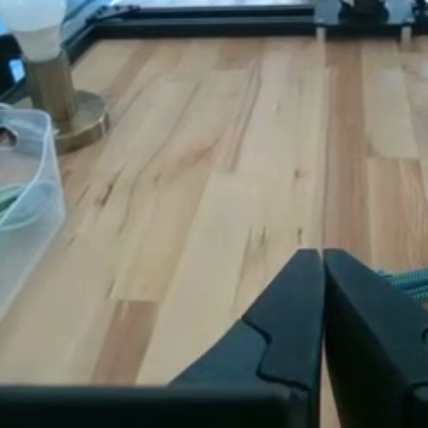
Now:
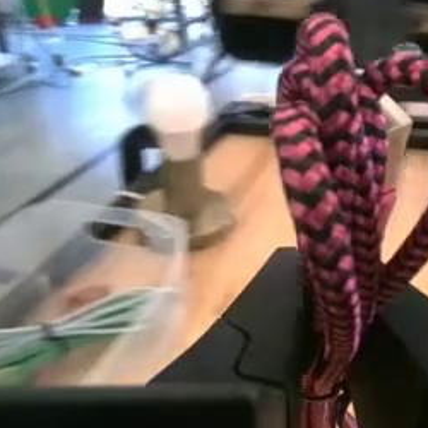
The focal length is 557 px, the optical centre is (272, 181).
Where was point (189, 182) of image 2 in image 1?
[57, 83]
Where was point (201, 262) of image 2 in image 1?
[79, 161]
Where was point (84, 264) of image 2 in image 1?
out of view
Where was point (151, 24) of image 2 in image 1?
out of view
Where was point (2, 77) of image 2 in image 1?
out of view
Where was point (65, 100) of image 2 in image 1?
out of view
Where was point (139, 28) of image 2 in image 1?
out of view
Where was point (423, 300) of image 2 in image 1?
on the gripper
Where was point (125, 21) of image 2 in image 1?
out of view
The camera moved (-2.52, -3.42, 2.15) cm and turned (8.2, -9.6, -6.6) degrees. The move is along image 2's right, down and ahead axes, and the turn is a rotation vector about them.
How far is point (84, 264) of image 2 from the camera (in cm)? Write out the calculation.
Match in image 1: out of view, so can't triangulate
Depth by eye ~ 48.8 cm
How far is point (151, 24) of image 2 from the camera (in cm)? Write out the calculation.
Match in image 1: out of view, so can't triangulate
Depth by eye ~ 438.4 cm
